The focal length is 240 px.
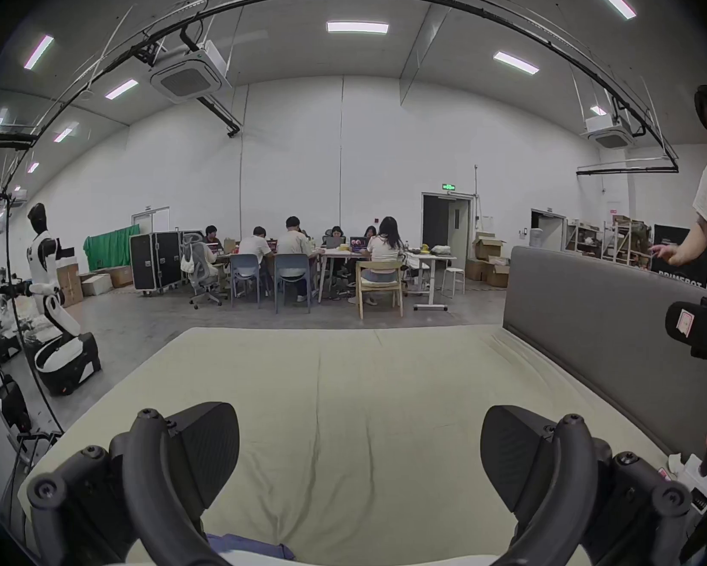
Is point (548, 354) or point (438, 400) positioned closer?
point (438, 400)

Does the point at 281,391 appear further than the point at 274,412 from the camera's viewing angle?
Yes

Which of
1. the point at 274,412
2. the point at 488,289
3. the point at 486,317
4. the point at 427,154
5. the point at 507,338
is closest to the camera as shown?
the point at 274,412

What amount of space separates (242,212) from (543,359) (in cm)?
638.4

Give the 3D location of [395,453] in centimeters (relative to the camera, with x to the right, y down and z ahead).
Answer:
(10.4, 43.6, 51.8)

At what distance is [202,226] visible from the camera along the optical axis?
5.609 meters

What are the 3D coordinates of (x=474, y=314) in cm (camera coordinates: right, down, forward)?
(166.3, 42.2, 305.1)

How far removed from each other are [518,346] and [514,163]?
7120mm

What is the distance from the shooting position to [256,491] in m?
0.384

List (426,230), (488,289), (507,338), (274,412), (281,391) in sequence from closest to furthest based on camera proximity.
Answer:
(274,412) < (281,391) < (507,338) < (488,289) < (426,230)

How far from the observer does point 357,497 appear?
39.1 centimetres

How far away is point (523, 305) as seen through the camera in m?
1.131

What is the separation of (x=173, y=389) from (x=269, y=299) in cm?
321.1

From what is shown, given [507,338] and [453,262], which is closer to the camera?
[507,338]

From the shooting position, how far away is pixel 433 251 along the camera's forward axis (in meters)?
3.232

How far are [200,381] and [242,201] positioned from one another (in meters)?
5.797

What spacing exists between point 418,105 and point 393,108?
689 mm

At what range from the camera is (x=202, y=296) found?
358.3 centimetres

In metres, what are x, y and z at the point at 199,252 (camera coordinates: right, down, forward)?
(-2.247, -0.458, 3.089)

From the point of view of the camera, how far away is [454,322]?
2755 mm

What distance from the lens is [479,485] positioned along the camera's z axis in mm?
378

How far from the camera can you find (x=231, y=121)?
14.692ft

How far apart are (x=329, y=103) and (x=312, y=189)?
2.394 meters
